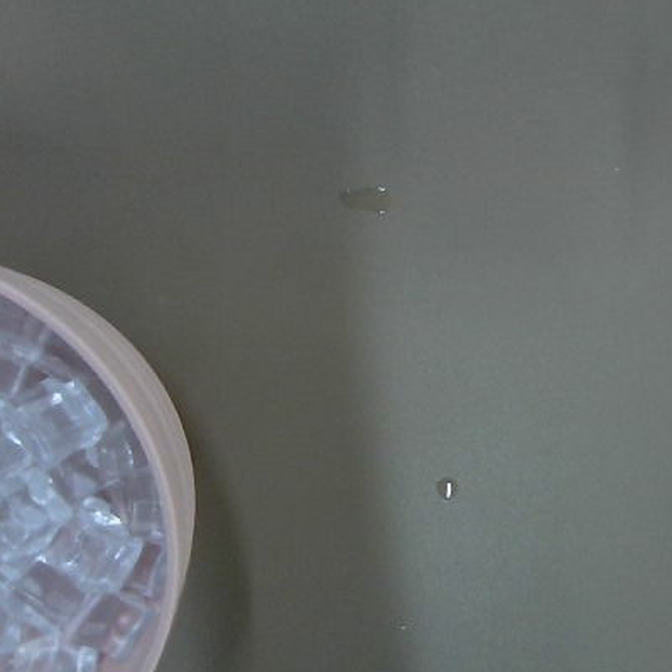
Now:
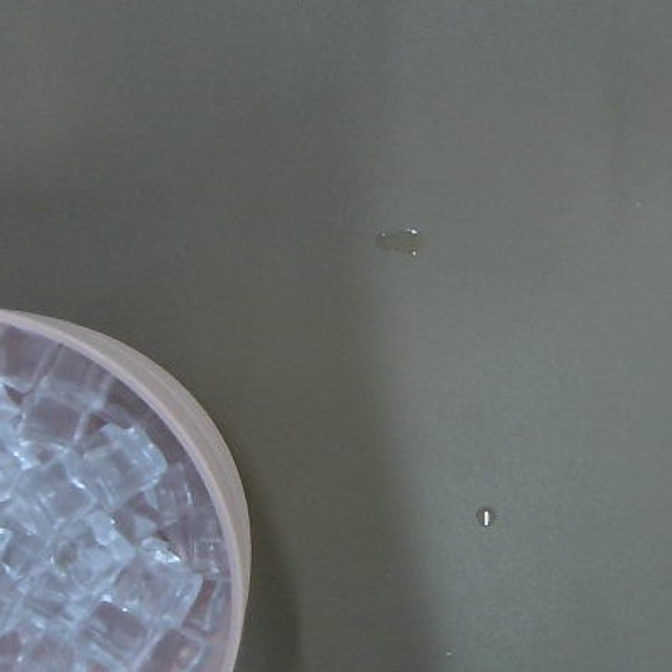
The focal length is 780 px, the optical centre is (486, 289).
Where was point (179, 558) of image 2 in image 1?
[120, 519]
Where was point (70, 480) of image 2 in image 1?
[5, 435]
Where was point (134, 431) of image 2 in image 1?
[74, 386]
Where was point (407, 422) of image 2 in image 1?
[368, 388]
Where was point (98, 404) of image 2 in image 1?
[35, 356]
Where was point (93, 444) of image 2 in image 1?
[31, 398]
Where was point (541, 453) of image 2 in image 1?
[506, 425]
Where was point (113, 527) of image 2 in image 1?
[51, 486]
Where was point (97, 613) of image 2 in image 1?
[31, 574]
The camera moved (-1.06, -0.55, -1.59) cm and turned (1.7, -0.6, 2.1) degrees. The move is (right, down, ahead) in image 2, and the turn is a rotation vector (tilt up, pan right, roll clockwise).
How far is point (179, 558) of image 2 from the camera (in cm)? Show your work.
Same point in image 1: (120, 519)
Lens distortion: small
With the camera's turn undone = (120, 519) rotated by (-1.7, 0.6, -2.1) degrees = (136, 556)
Shift in x = 136 - 179 = -43 px
Pixels from centre = 136 - 486 = -350 px
Depth = (focal length × move right - pixels from centre × move ahead) / shift = (780 × (-1.06) - (-350) × (-1.59)) / (-43) = (-826.8 - 556.5) / (-43) = -1383.3 / (-43) = 32.2 cm
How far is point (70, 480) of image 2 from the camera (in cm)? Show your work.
Same point in image 1: (5, 435)
Lens distortion: small
With the camera's turn undone = (5, 435) rotated by (-1.7, 0.6, -2.1) degrees = (19, 476)
Shift in x = 19 - 70 = -51 px
Pixels from centre = 19 - 486 = -467 px
Depth = (focal length × move right - pixels from centre × move ahead) / shift = (780 × (-1.06) - (-467) × (-1.59)) / (-51) = (-826.8 - 742.53) / (-51) = -1569.33 / (-51) = 30.8 cm
